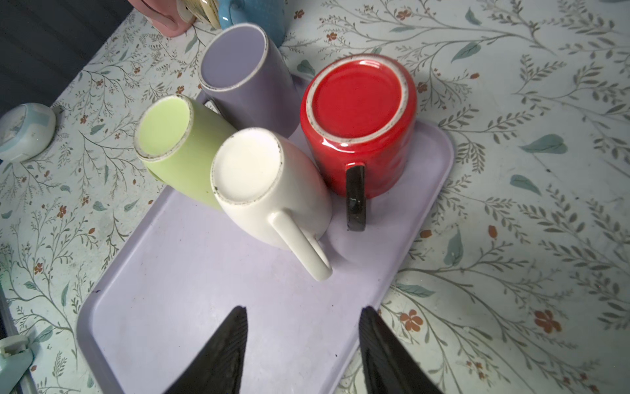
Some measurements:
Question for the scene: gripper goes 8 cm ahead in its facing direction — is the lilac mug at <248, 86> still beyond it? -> Yep
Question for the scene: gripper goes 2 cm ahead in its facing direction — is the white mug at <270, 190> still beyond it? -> Yep
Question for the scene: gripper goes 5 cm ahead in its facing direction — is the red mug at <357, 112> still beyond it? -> Yep
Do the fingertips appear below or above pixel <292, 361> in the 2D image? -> Above
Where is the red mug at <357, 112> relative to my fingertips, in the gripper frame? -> 0.04 m right, 0.06 m up, 0.10 m forward
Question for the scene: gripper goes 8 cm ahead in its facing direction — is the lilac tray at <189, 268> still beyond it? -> Yep
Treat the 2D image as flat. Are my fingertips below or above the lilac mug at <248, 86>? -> Below
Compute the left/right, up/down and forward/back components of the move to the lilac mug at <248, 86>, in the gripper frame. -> 0.05 m left, 0.08 m up, 0.15 m forward
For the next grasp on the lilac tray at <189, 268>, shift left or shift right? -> Left
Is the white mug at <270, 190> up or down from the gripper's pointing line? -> Up
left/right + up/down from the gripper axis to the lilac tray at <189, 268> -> 0.12 m left, 0.09 m down
